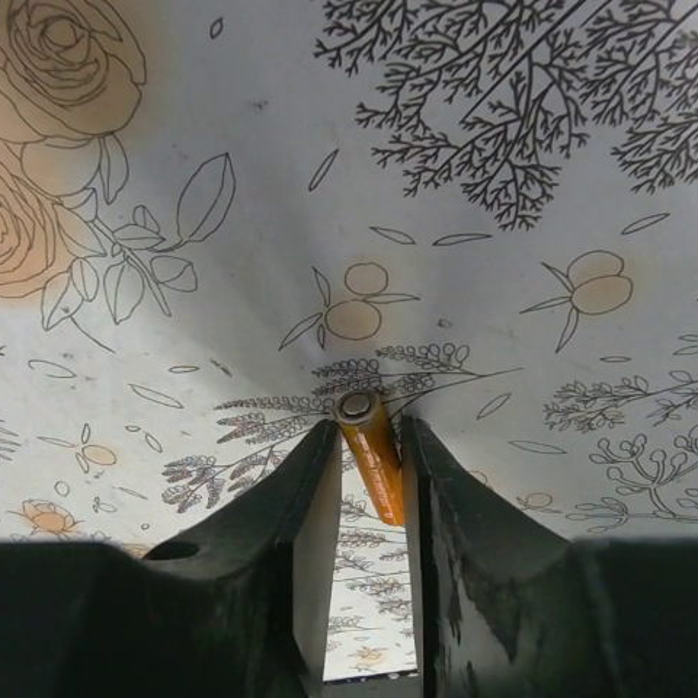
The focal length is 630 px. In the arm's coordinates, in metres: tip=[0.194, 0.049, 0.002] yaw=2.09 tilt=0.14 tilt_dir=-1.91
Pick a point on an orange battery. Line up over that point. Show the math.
Orange battery: at (361, 415)
Going straight down, the gripper lands at: (370, 433)
Error right in the image ≈ -0.002 m
Error up in the image ≈ 0.009 m
Image right, in the arm's axes = (cos(yaw), sin(yaw)) = (cos(2.09), sin(2.09)) = (-0.496, 0.868)
Image up, in the arm's axes = (-sin(yaw), cos(yaw)) = (-0.868, -0.496)
Move = error right · image right + error up · image up = -0.002 · (-0.496, 0.868) + 0.009 · (-0.868, -0.496) = (-0.007, -0.006) m
New position = tip + move = (0.194, 0.049) + (-0.007, -0.006) = (0.187, 0.043) m
Distance to move = √((-0.007)² + (-0.006)²) = 0.009 m
Already lined up (within 0.02 m)? 0.009 < 0.02, so yes
